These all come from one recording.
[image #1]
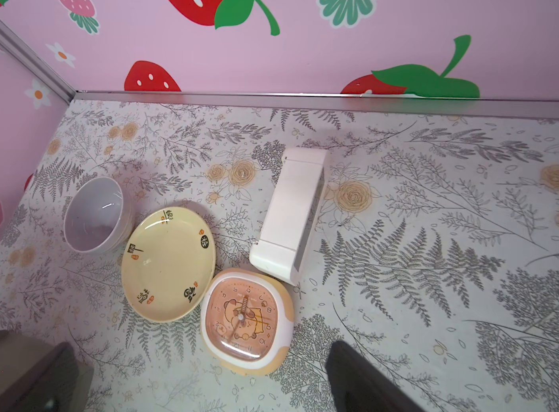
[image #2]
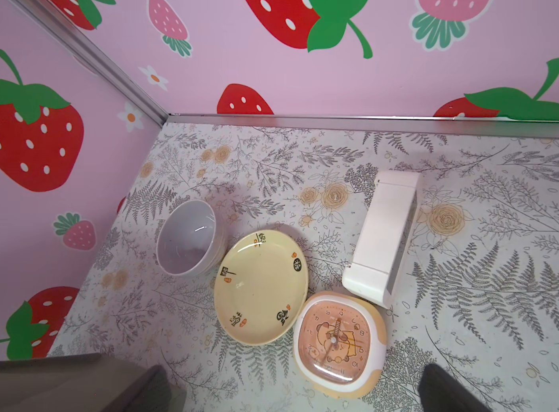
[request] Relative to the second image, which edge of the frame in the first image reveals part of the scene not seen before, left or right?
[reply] right
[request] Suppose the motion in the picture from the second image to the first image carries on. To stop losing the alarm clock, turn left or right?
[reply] left
